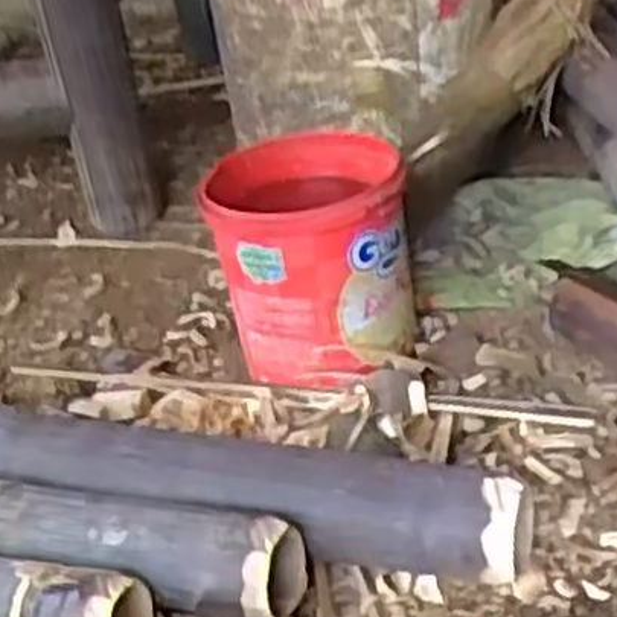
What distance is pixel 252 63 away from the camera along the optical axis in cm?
100.2

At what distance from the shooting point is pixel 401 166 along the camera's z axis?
2.586 feet

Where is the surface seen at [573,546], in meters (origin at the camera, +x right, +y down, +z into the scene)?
(0.160, 0.143, 0.669)

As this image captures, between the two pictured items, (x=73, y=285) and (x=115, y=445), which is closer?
(x=115, y=445)

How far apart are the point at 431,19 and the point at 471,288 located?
231mm

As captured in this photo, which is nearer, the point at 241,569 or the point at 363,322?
the point at 241,569

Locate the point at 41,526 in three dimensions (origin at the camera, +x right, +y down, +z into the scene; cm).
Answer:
(-14.9, 12.2, 64.1)

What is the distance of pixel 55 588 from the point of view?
0.586 m

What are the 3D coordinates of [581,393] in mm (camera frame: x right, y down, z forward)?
(194, 60, 795)

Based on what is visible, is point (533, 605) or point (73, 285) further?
point (73, 285)

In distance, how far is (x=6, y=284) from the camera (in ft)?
3.405

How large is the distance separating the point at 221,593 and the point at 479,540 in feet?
0.462

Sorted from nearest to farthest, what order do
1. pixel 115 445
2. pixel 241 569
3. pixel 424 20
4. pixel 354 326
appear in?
pixel 241 569 < pixel 115 445 < pixel 354 326 < pixel 424 20

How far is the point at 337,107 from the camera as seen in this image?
997 millimetres

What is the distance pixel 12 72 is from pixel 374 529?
587 mm

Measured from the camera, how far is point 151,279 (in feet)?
3.188

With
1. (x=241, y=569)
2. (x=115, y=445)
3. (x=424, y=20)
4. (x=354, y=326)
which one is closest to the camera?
(x=241, y=569)

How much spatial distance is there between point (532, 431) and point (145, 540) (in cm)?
27.8

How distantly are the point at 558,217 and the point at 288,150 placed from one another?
10.00 inches

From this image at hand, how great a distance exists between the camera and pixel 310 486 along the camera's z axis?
64.1 centimetres

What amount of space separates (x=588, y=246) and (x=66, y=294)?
439 millimetres

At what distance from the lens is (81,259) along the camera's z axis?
3.377 ft

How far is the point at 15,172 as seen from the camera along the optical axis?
1.188 meters
